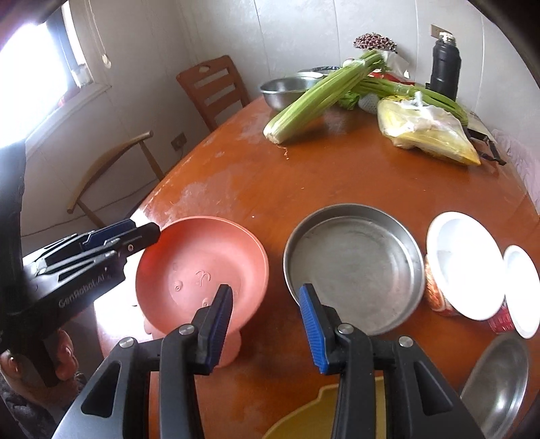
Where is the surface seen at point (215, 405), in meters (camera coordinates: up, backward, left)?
(-0.153, -0.137, 0.047)

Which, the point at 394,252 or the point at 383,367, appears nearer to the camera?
the point at 383,367

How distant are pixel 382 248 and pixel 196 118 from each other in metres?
1.34

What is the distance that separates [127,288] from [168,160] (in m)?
1.05

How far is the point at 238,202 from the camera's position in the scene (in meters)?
0.28

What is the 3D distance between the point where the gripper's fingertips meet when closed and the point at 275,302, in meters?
0.07

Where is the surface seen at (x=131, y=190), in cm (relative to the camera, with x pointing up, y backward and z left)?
(22.7, -85.5, 67.8)

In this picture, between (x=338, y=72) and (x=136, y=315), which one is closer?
(x=136, y=315)

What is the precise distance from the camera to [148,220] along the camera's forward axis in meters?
0.29

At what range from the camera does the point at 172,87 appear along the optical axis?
2.862 feet

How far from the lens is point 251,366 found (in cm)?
15.6

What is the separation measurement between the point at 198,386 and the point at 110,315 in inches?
6.30

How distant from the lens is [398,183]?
0.815ft

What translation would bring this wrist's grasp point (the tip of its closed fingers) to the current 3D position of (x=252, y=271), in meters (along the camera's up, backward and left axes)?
(0.003, -0.064, 0.015)

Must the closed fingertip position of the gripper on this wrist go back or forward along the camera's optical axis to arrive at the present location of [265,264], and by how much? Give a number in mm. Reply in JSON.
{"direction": "forward", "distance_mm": 51}

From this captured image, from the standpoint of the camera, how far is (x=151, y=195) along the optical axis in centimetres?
33.1

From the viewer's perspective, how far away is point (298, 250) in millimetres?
209

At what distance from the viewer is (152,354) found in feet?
0.20

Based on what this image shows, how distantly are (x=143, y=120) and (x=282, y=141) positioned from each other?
919 millimetres

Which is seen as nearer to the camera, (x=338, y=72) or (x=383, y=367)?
(x=383, y=367)

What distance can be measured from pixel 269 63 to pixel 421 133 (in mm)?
1024

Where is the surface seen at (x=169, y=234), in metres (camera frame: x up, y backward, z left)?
(0.002, -0.230, 0.117)

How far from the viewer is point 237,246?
0.704 ft

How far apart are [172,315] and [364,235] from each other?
22.2cm

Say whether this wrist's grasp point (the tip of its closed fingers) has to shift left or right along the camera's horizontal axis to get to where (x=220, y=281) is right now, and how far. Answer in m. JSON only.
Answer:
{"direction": "left", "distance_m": 0.049}

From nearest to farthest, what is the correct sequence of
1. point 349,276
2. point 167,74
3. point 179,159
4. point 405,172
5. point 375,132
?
point 349,276 < point 405,172 < point 375,132 < point 167,74 < point 179,159

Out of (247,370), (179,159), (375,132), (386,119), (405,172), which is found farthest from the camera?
(179,159)
